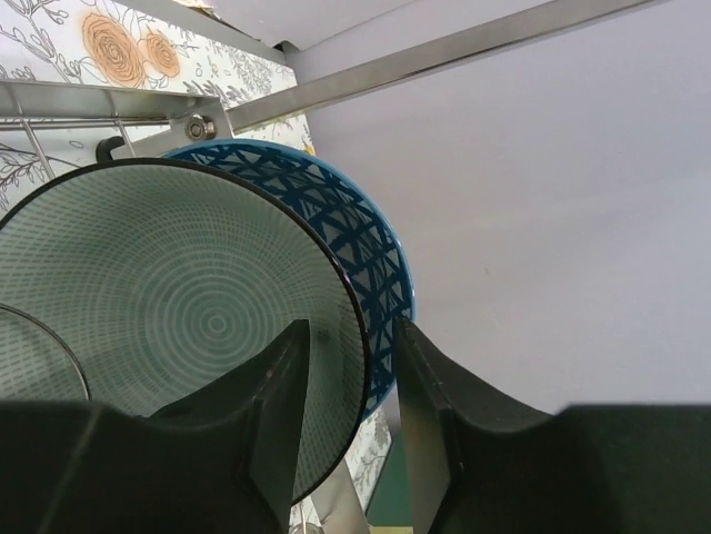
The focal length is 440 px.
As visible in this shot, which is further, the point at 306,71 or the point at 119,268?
the point at 306,71

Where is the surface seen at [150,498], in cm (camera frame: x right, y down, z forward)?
(-2.1, 2.3, 4.3)

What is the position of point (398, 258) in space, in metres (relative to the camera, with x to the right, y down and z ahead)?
(0.014, -0.004, 0.145)

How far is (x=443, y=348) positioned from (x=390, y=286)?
41.6cm

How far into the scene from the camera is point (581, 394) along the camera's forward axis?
0.513 meters

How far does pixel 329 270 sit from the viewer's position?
0.124 m

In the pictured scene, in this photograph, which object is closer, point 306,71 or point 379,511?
point 379,511

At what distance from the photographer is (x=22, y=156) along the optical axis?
18.0cm

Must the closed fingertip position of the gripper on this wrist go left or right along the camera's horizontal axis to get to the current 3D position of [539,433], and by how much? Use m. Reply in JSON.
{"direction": "right", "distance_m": 0.018}

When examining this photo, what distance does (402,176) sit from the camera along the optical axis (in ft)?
1.656

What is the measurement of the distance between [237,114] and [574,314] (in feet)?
1.455

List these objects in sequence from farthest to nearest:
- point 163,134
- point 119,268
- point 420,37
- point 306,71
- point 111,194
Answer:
point 306,71, point 420,37, point 163,134, point 119,268, point 111,194

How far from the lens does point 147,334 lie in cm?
15.1

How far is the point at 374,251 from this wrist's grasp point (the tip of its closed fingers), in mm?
27

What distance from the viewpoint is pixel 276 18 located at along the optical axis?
418 millimetres

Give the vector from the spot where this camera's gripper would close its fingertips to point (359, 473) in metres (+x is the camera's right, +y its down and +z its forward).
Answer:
(0.005, 0.184, 0.289)

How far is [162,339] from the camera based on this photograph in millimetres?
153

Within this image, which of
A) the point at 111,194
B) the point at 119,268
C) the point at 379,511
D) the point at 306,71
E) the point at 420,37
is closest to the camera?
the point at 111,194

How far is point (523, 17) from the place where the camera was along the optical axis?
0.148m

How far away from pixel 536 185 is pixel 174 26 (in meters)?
0.370

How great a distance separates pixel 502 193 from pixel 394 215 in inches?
4.86

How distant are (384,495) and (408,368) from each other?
40.0cm

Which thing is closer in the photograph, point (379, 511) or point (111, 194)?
point (111, 194)

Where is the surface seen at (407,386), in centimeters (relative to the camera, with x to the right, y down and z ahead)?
(1.3, 3.0, 11.4)

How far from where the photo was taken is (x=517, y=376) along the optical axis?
52.9 cm

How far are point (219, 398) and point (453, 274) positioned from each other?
46.0 centimetres

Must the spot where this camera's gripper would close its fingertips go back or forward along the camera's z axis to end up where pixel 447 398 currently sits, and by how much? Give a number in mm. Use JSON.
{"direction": "back", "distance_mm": 70}
